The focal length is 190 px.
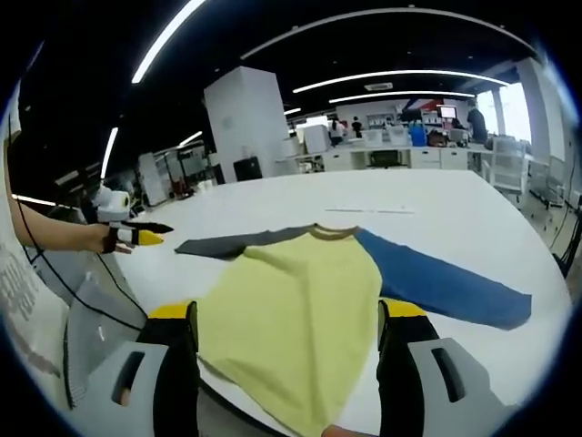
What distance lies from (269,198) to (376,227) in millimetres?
567

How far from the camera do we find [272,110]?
3114 millimetres

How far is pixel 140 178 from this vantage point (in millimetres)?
5613

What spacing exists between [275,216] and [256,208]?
16.3cm

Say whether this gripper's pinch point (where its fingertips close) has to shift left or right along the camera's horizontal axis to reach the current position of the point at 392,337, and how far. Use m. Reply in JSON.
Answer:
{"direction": "right", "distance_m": 0.040}

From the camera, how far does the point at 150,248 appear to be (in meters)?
0.657

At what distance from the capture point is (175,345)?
6.2 cm

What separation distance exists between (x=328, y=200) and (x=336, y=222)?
7.54 inches

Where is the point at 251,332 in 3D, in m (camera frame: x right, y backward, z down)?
(-0.052, -0.246, 0.169)

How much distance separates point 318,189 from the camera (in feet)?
2.814

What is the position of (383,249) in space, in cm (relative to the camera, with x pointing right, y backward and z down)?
(19.7, -35.5, 6.3)

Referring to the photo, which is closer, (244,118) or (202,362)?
(202,362)

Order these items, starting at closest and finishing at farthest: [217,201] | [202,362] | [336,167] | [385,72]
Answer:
[202,362] < [217,201] < [336,167] < [385,72]

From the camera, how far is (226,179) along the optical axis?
3514 mm

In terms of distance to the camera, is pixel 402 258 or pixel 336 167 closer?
pixel 402 258

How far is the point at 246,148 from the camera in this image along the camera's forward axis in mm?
2995

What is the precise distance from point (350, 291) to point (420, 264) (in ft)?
0.485

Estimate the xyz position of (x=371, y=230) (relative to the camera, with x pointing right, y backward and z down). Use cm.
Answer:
(21.0, -44.4, 3.0)

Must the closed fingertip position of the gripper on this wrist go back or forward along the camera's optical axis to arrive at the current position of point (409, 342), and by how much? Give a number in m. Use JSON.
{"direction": "back", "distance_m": 0.068}

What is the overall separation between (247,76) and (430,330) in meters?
3.574

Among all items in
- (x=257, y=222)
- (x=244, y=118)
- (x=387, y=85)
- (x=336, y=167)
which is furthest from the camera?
(x=387, y=85)

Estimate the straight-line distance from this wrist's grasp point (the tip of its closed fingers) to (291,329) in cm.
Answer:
15.3

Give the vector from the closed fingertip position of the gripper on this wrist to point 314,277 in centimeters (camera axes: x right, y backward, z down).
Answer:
(3.7, -19.7, 4.7)

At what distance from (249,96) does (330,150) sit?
1.609 metres

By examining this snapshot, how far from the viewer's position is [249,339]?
0.769 feet

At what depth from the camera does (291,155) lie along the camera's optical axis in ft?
9.034

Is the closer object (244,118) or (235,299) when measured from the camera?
(235,299)
